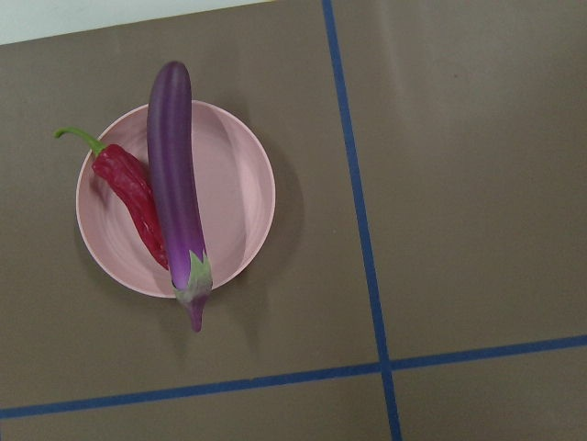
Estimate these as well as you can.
What is the distance between the camera and the point at <182, 46>?
Answer:
Roughly 0.462 m
What's the camera's distance to the point at <56, 240>?
Answer:
Roughly 0.449 m
Would you say the point at <447, 30> sits under 0.28 m away from the camera?
Answer:
No
